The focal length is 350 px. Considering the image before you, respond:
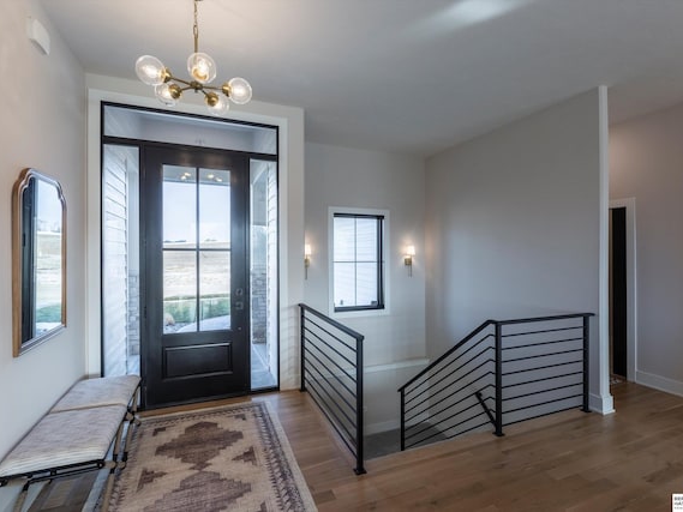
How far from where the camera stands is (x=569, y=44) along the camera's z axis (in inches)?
104

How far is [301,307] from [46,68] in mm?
2774

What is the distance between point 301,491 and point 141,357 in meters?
2.17

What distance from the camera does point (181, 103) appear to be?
11.6 ft

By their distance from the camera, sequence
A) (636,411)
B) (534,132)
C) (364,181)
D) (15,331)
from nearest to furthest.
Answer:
(15,331) → (636,411) → (534,132) → (364,181)

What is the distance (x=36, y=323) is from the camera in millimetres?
2265

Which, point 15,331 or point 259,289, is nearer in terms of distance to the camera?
point 15,331

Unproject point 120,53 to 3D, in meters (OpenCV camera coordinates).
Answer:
(-1.79, -1.65, 2.93)

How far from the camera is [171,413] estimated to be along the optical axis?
3.32m

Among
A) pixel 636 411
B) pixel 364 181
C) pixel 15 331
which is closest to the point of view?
pixel 15 331

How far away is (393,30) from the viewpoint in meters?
2.53

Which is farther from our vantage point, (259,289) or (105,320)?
(259,289)

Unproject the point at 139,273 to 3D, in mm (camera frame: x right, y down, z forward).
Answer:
(-1940, 173, 3468)

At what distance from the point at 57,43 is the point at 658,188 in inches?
229

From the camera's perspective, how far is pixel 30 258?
219 cm

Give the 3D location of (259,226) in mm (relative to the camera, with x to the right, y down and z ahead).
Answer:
(-903, -336, 3940)

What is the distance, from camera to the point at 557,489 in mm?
2148

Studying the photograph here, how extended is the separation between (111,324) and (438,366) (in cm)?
455

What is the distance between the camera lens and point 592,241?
3298 millimetres

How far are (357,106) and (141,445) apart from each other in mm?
3738

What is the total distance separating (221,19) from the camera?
96.9 inches

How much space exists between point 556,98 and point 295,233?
10.2 ft

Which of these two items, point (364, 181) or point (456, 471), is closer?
point (456, 471)
